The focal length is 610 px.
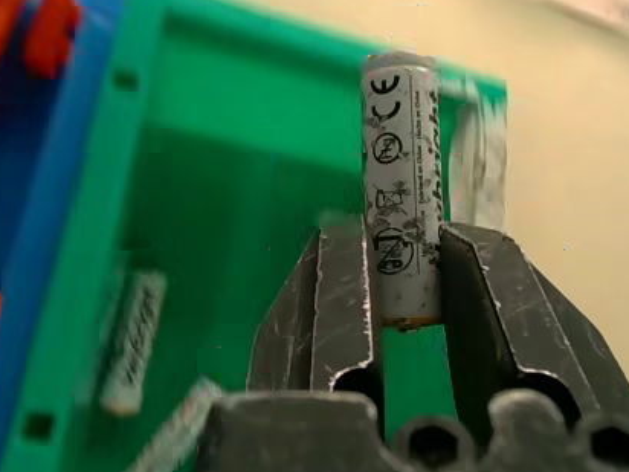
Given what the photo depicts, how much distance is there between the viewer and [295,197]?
24.5 cm

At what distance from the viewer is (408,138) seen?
10.9 centimetres

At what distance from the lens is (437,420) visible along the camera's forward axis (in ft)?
0.210

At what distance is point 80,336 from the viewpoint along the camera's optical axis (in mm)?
148

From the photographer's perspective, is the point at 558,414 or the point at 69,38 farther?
the point at 69,38

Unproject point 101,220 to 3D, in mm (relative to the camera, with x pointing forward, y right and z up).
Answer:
(155, -53, 4)

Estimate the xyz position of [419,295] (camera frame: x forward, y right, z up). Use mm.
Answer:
(103, 18, -10)

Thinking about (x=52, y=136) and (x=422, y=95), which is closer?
(x=422, y=95)

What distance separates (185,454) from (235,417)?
157 mm

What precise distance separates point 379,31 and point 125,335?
167 mm

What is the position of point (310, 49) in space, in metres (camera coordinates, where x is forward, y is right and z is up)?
(0.175, -0.001, 0.054)

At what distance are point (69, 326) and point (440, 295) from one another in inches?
3.62

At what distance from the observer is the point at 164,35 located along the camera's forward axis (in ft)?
0.565

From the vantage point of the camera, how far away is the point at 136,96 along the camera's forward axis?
163 mm

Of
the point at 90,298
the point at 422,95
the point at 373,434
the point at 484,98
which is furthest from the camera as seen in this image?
the point at 484,98

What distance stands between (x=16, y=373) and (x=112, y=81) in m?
0.077

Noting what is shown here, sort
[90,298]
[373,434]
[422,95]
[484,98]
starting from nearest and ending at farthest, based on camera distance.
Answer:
[373,434] → [422,95] → [90,298] → [484,98]

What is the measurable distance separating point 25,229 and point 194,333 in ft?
0.265

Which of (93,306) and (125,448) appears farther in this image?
(125,448)

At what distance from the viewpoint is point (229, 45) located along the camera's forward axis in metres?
0.177

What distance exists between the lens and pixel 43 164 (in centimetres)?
16.4

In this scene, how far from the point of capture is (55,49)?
0.200 metres
